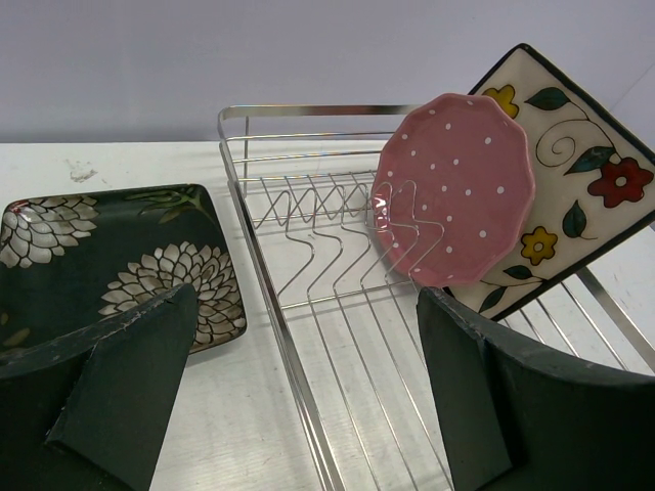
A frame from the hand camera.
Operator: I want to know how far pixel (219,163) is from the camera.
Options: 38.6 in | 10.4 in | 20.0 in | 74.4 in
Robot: 20.0 in
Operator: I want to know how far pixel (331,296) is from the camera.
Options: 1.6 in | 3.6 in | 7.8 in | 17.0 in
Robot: 17.0 in
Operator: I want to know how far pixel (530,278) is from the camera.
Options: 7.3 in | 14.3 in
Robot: 14.3 in
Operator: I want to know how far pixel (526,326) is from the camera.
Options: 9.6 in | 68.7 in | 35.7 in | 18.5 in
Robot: 18.5 in
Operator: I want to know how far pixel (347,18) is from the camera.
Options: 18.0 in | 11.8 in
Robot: 18.0 in
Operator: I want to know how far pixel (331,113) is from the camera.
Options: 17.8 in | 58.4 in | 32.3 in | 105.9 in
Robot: 17.8 in
